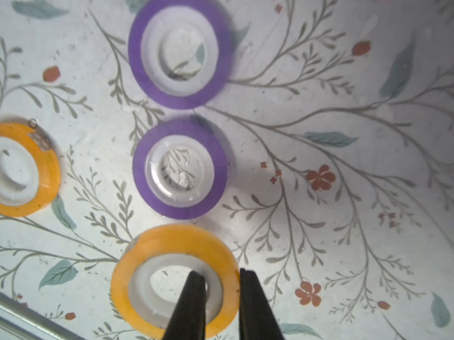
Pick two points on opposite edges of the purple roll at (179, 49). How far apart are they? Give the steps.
Actual size ≈ 5.4 cm
Edges: (128, 49), (232, 49)
Apparent size = 232 − 128 = 104 px
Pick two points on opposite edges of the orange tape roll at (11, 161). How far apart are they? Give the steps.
Actual size ≈ 5.3 cm
Edges: (0, 124), (24, 215)
Apparent size = √((24 − 0)² + (215 − 124)²) = 94 px
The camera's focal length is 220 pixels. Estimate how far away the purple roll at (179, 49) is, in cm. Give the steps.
Depth = focal length × actual size ÷ apparent size = 220 × 5.4 ÷ 104 = 11.4 cm
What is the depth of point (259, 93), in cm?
12.2
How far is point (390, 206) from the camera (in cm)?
13.1
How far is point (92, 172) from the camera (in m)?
0.138
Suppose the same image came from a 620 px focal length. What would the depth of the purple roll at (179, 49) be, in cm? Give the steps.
Depth = focal length × actual size ÷ apparent size = 620 × 5.4 ÷ 104 = 32.2 cm
